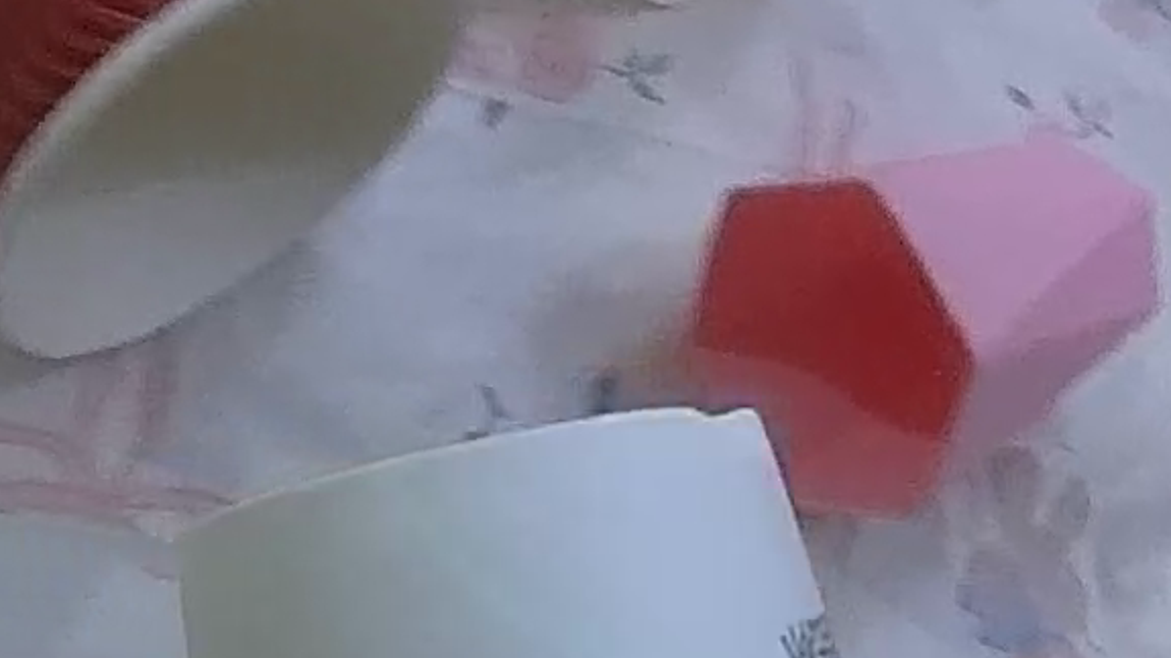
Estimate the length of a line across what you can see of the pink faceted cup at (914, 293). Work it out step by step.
Real size ≈ 5.5 cm
Endpoints: (891, 162), (946, 475)
Size in the image = √((946 - 891)² + (475 - 162)²) = 318 px
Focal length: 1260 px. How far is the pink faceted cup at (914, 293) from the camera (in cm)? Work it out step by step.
Distance from the camera = focal length · real size / size in the image = 1260 · 5.5 / 318 = 21.8 cm
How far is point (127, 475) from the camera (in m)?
0.198
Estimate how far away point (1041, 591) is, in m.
0.271
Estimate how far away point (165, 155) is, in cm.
19.1
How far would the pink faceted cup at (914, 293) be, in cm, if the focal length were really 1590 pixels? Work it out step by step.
Distance from the camera = focal length · real size / size in the image = 1590 · 5.5 / 318 = 27.5 cm
